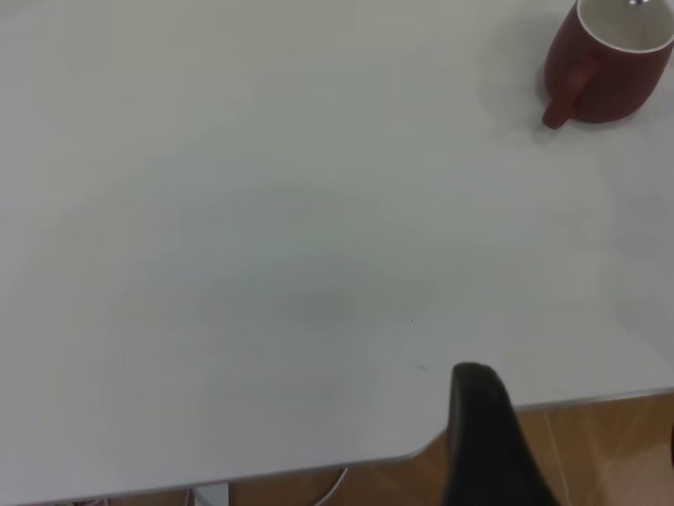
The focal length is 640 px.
So how far away from us is the point at x=530, y=277 in this picture? No need to be exact.
~51 cm

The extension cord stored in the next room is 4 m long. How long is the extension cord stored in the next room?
The extension cord is 4 m long.

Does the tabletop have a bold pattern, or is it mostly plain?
The tabletop is mostly plain, with only a few tiny dark specks.

distance from camera to the red cup @ x=611, y=63? No need to be exact.
~51 cm

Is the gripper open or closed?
It appears to be open.

What's the range from the camera to the point at x=224, y=459? No need to be exact.
~45 cm

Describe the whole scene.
A pale, mostly empty tabletop is seen from above, with a dark red mug near the top right corner. A dark gripper finger reaches in from the bottom, and a brown floor shows beyond the table's edge.

